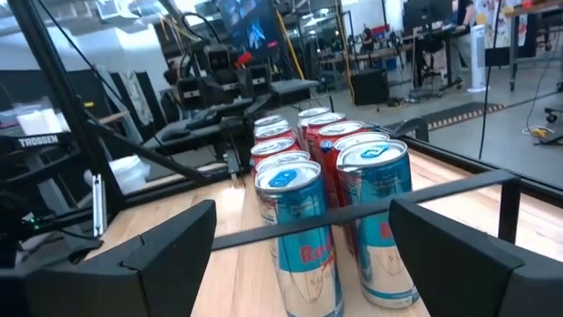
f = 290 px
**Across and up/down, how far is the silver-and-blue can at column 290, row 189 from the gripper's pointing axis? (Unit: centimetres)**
0.3 cm left and 3.2 cm down

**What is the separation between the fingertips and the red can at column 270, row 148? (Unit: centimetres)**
22.7 cm

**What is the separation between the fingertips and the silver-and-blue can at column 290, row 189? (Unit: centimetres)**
8.7 cm

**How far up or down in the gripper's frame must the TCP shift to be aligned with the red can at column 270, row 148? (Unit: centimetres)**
4.8 cm down

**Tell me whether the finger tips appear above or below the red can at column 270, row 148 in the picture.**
below

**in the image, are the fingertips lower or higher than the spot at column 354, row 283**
higher

